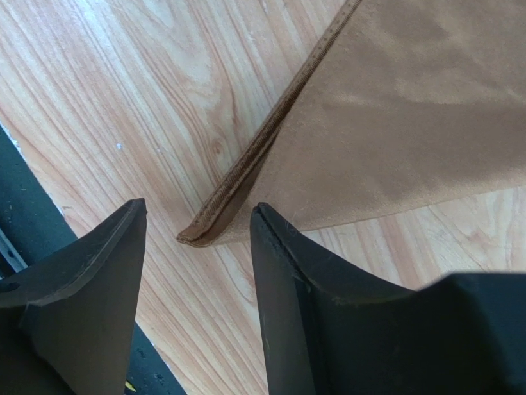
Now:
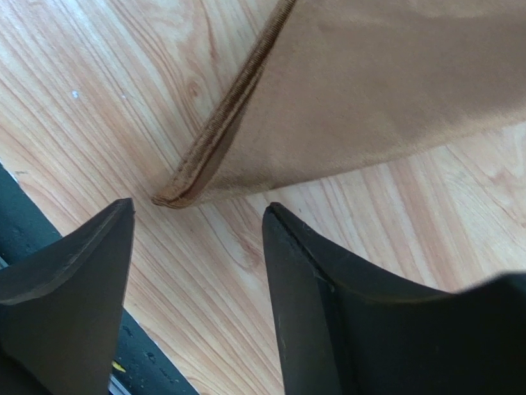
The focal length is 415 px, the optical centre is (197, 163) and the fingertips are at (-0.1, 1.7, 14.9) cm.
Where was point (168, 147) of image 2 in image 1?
[192, 194]
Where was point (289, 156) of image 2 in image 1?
[293, 209]
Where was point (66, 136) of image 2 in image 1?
[108, 180]
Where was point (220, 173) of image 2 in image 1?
[235, 220]
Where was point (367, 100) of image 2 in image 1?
[360, 166]
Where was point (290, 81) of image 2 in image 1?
[297, 148]
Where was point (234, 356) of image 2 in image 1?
[235, 381]
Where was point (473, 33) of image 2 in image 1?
[450, 116]
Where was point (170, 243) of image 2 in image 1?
[187, 276]
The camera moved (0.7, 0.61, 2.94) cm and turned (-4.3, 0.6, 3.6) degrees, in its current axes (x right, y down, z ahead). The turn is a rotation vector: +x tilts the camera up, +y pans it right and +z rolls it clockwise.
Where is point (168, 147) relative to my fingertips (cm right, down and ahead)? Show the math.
In image 1: (192, 194)
Lens distortion: small
Without the rotation = (192, 194) rotated by (4.3, -0.6, -3.6) degrees = (189, 163)
Parallax in x = 189 - 168 = 21 px
Pixels from centre = 189 - 197 = -8 px
Depth = (focal length × move right - pixels from centre × move ahead) / parallax = (415 × 0.7 - (-8) × 2.94) / 21 = (290.5 - (-23.52)) / 21 = 314.02 / 21 = 15.0 cm
Right of the camera = (x - centre x) × depth / focal length = (168 - 197) × 15.0 / 415 = -1.0 cm
Down from the camera = (y - centre y) × depth / focal length = (147 - 163) × 15.0 / 415 = -0.6 cm
From the fingertips = (right, down, depth) - fingertips = (-1.0, -0.6, 15.0) - (-0.1, 1.7, 14.9) = (-0.9, -2.3, 0.1) cm
Would closing now pinch that exact spot? no
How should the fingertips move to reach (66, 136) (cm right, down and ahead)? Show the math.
In image 1: (108, 180)
Lens distortion: small
Without the rotation = (108, 180) rotated by (4.3, -0.6, -3.6) degrees = (104, 155)
Parallax in x = 104 - 66 = 38 px
Pixels from centre = 104 - 197 = -93 px
Depth = (focal length × move right - pixels from centre × move ahead) / parallax = (415 × 0.7 - (-93) × 2.94) / 38 = (290.5 - (-273.42)) / 38 = 563.92 / 38 = 14.8 cm
Right of the camera = (x - centre x) × depth / focal length = (66 - 197) × 14.8 / 415 = -4.7 cm
Down from the camera = (y - centre y) × depth / focal length = (136 - 163) × 14.8 / 415 = -1.0 cm
From the fingertips = (right, down, depth) - fingertips = (-4.7, -1.0, 14.8) - (-0.1, 1.7, 14.9) = (-4.6, -2.7, -0.1) cm
Would closing now pinch that exact spot? no
